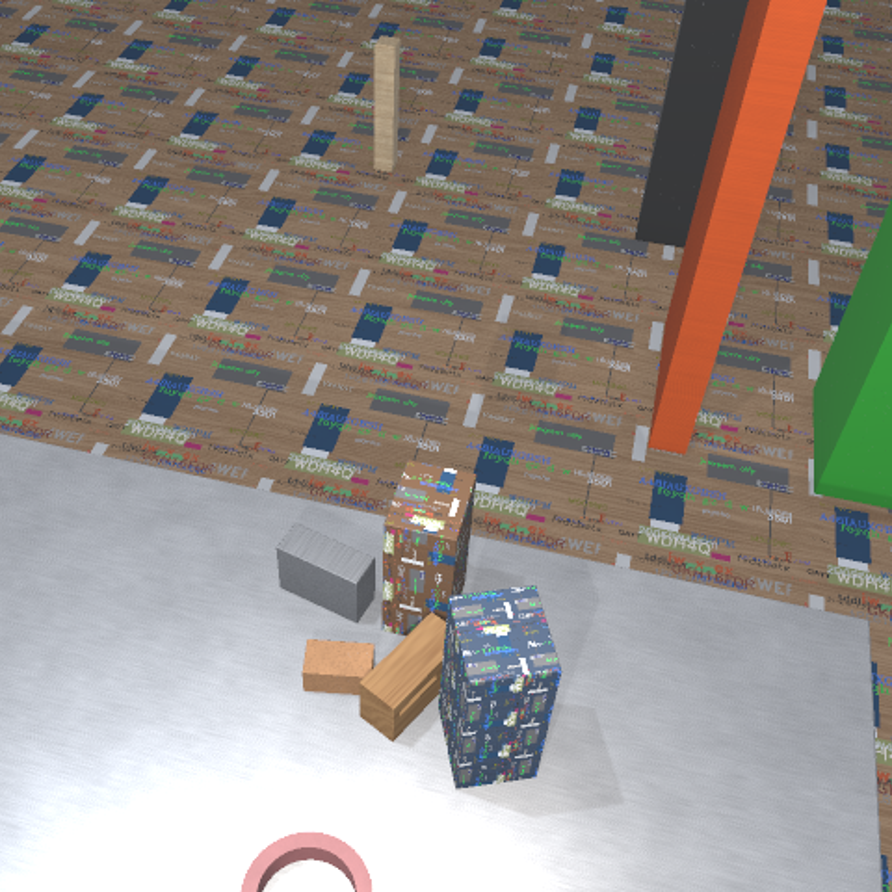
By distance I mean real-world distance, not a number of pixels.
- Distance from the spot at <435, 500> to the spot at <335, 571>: 5 in
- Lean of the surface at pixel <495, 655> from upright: 90 deg
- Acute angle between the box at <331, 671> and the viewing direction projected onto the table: 89 deg
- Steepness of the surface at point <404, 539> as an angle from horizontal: 90 deg
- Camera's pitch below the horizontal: 46 deg
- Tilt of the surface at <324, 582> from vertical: 0 deg
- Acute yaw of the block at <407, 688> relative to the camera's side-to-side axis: 51 deg
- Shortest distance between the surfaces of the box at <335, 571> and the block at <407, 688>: 3 in
